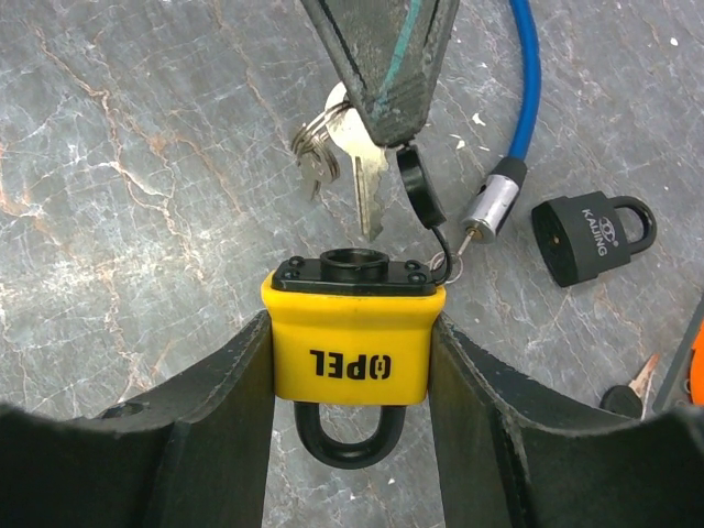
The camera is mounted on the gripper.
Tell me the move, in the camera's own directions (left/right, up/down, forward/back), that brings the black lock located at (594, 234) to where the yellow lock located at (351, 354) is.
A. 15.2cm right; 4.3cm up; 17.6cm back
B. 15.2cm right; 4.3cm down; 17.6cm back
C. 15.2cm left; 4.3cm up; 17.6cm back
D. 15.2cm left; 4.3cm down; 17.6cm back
D. 15.2cm left; 4.3cm down; 17.6cm back

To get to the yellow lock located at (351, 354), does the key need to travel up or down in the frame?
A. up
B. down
B. down

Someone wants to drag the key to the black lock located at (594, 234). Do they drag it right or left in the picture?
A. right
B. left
A. right

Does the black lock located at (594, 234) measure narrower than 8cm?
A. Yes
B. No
A. Yes

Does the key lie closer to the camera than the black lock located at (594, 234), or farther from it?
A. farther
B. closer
B. closer

